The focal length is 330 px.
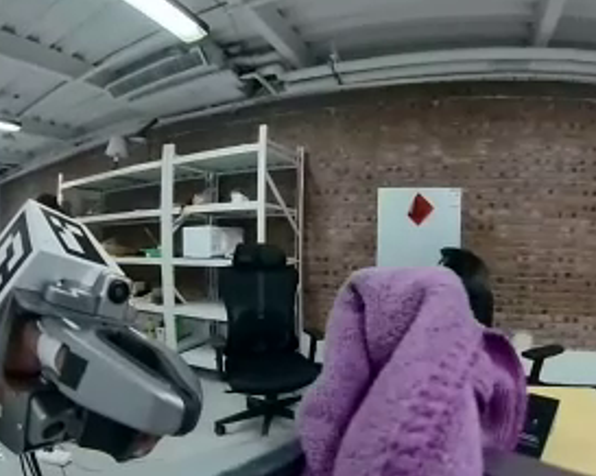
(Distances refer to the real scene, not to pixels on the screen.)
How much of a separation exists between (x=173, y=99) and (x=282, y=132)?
3.677 feet

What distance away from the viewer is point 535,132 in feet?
6.513

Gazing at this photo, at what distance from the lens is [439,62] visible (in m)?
2.002

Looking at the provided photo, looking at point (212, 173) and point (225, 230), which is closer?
point (225, 230)

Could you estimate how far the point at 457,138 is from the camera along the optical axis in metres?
2.254

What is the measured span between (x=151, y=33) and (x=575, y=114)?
3.285 meters

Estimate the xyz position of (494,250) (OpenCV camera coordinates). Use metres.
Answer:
(1.421, 0.063, 2.112)

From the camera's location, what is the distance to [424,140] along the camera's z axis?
7.767 feet

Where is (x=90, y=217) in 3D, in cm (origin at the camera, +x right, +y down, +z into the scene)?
(-211.1, -24.2, 319.3)

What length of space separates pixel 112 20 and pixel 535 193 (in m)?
3.378

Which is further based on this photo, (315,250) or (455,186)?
(315,250)

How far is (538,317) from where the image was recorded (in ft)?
6.355

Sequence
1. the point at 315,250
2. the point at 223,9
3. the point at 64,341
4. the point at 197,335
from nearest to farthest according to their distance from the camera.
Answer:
the point at 64,341
the point at 223,9
the point at 315,250
the point at 197,335

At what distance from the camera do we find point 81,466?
1.370 m

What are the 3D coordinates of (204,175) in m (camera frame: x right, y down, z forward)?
(-0.916, -0.608, 3.220)

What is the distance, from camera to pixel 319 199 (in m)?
2.746

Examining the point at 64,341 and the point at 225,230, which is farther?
the point at 225,230

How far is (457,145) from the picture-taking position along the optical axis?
2254mm

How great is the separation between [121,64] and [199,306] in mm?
2316

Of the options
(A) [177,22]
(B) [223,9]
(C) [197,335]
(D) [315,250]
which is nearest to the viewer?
(A) [177,22]

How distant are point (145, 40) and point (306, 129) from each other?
1.521m

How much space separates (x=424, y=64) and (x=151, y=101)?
247.2 cm

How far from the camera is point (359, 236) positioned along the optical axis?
2593mm
